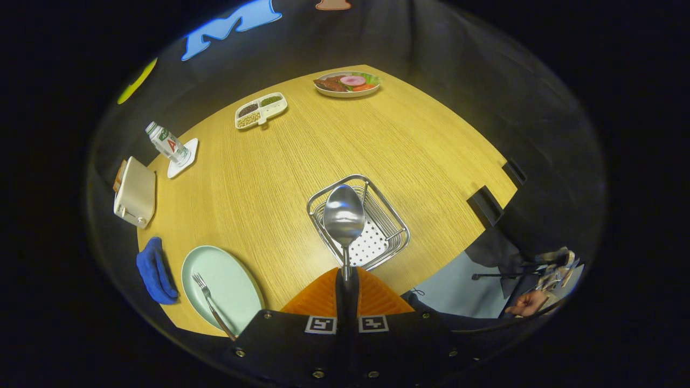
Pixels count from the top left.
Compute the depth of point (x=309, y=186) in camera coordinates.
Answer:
Approx. 293 mm
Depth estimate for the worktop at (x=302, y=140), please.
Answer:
Approx. 334 mm
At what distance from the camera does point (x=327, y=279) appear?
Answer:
Approx. 119 mm
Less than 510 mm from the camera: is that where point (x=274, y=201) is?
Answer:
Yes
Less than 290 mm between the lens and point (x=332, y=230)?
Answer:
Yes
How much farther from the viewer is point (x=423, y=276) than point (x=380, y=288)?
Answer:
Approx. 122 mm
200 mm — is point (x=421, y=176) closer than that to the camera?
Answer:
No
